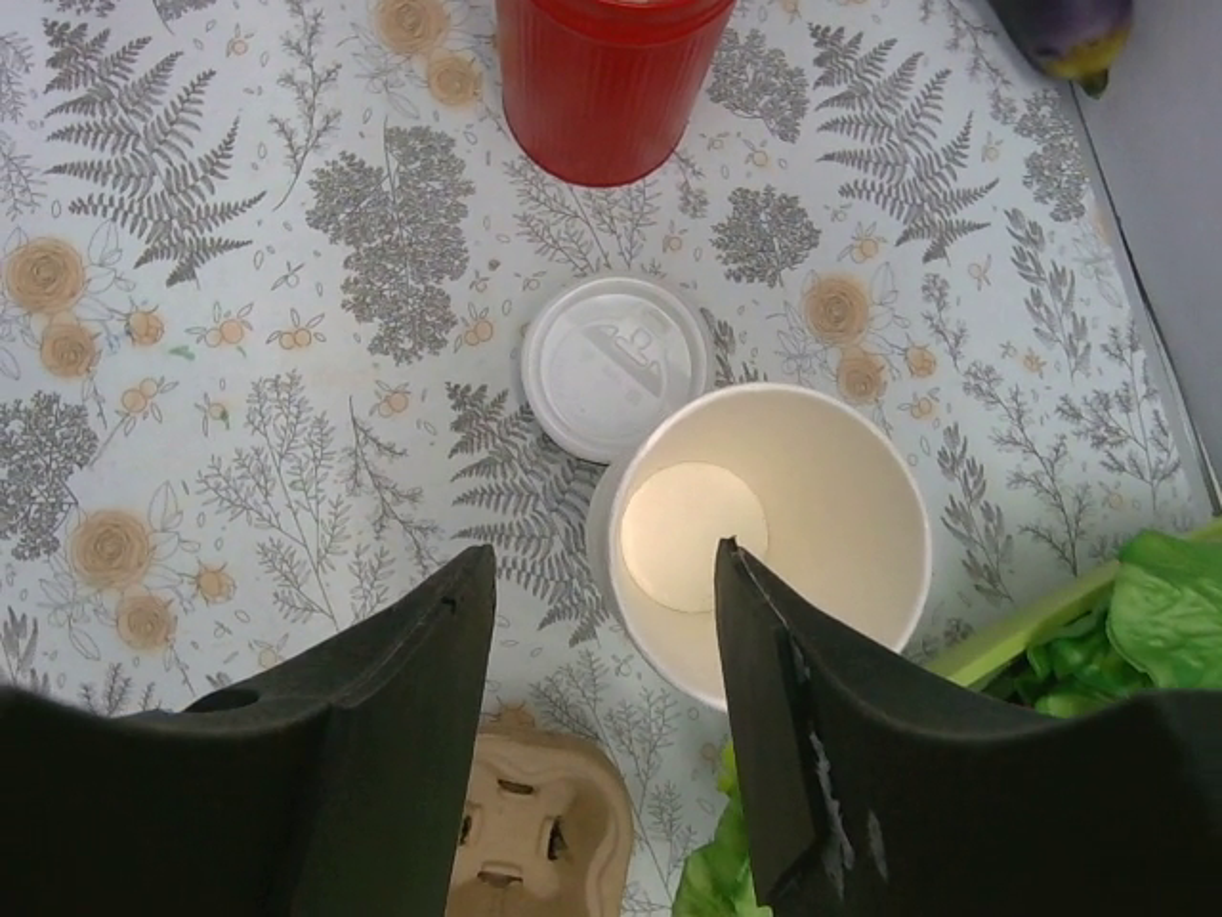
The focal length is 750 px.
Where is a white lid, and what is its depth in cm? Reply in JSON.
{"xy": [617, 354], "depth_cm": 38.0}
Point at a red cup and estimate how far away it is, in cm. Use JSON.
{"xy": [600, 75], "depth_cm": 31.3}
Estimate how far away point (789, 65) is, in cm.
43.6
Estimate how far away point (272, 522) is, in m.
0.392
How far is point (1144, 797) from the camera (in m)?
0.035
